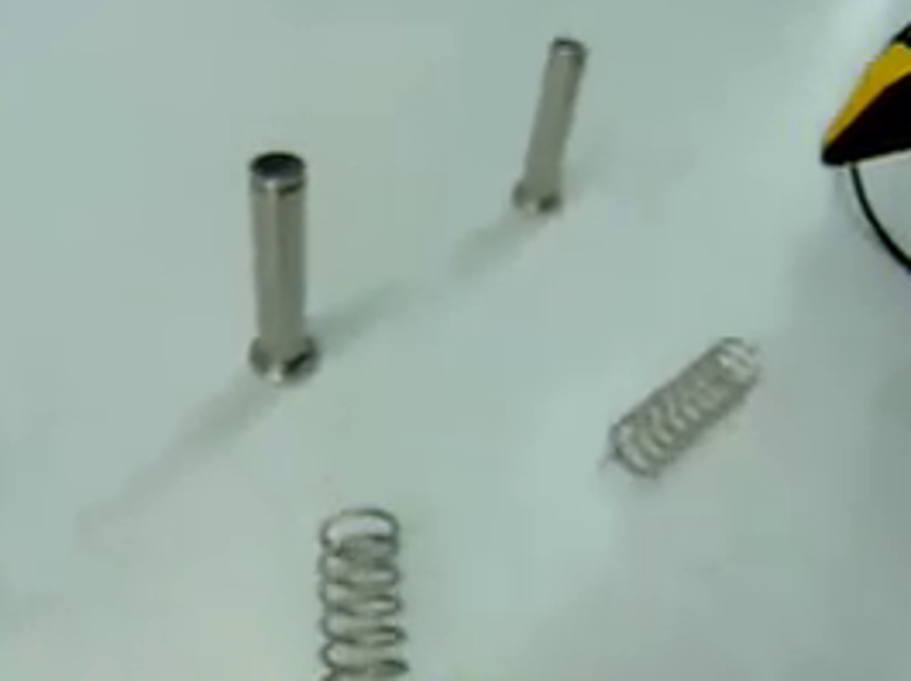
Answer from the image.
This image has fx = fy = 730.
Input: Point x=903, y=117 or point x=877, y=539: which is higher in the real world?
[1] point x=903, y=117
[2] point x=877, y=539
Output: [1]
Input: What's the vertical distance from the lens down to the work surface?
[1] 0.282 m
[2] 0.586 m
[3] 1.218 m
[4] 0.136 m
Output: [4]
